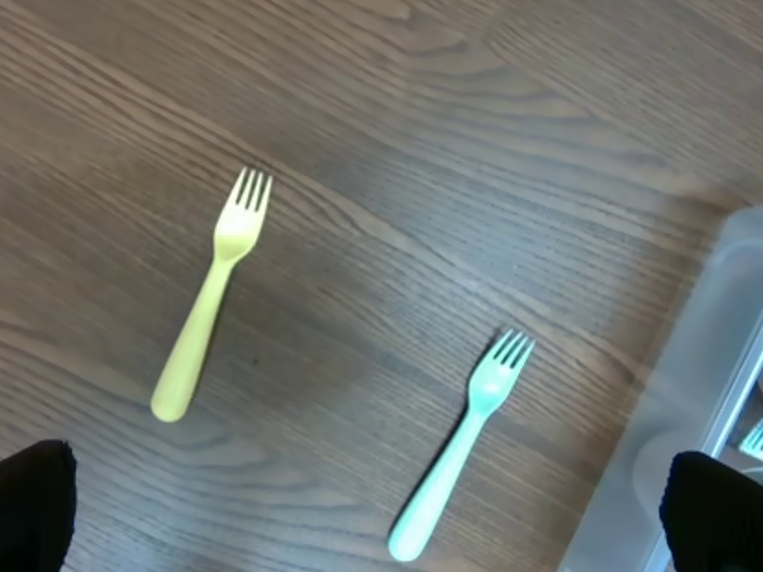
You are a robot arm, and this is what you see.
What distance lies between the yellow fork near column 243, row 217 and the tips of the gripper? approx. 0.285 m
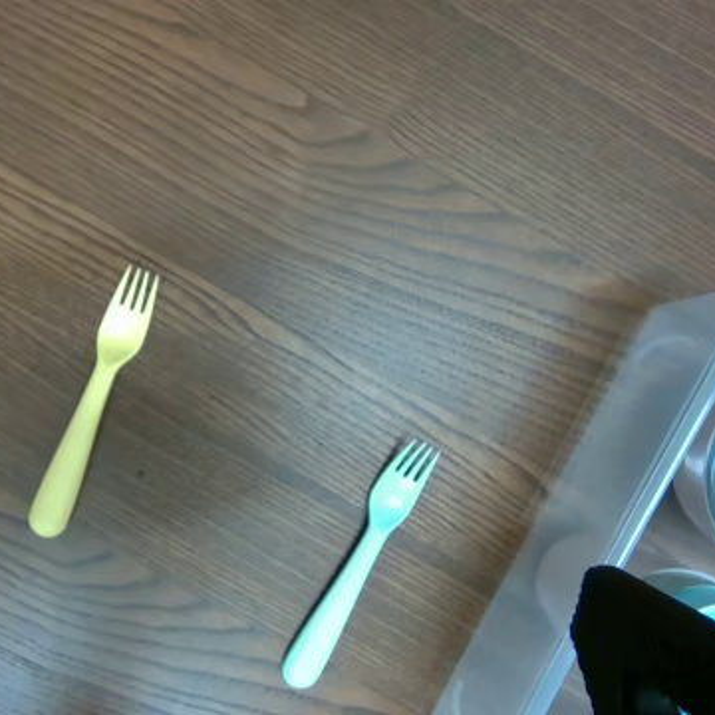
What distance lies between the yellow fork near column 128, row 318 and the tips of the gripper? approx. 0.285 m
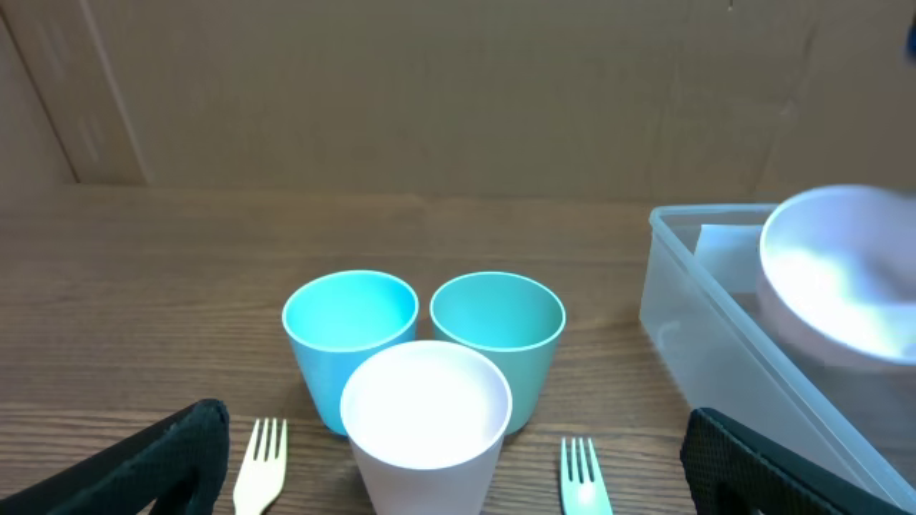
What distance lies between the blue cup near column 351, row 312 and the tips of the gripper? approx. 0.218 m
